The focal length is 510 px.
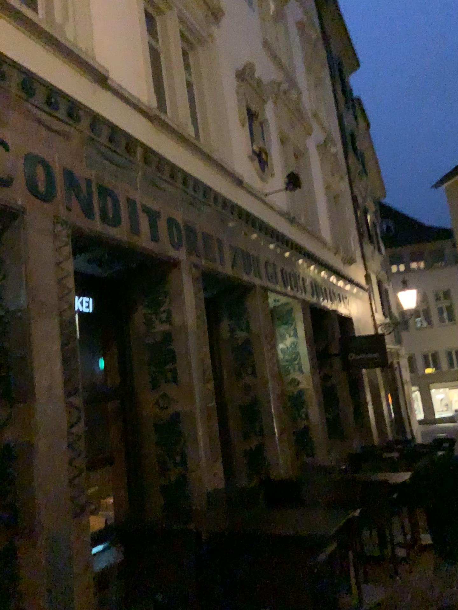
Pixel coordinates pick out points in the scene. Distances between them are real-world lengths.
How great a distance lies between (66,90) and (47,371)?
2.05m

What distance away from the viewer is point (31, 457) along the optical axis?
287 cm

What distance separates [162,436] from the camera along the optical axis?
175 inches

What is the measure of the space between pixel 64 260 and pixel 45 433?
1122 mm

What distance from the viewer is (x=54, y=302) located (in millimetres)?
3168

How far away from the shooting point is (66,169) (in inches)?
139

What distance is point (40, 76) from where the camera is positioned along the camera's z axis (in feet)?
11.3

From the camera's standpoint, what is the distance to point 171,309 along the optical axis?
457 centimetres

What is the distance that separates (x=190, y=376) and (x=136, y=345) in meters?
0.59

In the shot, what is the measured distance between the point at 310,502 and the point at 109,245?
8.91 ft

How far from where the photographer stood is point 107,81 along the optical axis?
4094mm

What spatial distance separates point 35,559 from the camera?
2.71 metres

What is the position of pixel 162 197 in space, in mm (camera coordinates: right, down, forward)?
(-595, -912, 4574)

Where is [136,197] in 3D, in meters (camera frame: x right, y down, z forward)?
(-0.77, -0.84, 4.24)

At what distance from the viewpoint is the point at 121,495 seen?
15.1ft

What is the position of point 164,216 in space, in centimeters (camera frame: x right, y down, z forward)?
(-57, -74, 455)
